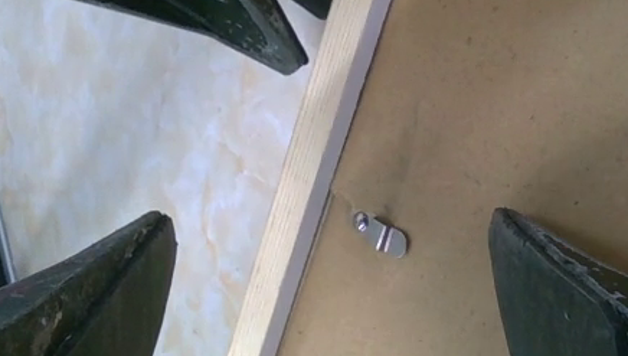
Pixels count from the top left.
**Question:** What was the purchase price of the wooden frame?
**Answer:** The photo does not show what the wooden frame cost, so I cannot tell.

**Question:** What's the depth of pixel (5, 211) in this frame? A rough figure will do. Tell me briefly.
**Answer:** 421 millimeters.

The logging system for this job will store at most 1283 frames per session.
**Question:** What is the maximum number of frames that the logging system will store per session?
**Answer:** The logging system will store at most 1283 frames per session.

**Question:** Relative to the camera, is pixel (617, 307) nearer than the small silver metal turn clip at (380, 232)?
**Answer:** Yep

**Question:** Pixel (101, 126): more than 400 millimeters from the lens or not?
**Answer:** Nope

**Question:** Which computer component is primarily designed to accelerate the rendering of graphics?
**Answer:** The graphics processing unit (GPU)

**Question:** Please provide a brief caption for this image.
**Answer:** Gripper above a wooden frame's back

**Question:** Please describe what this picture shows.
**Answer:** Dark gripper fingers are positioned around a pale wooden frame with a brown backing board and a small silver metal clip, resting on a marble-patterned surface.

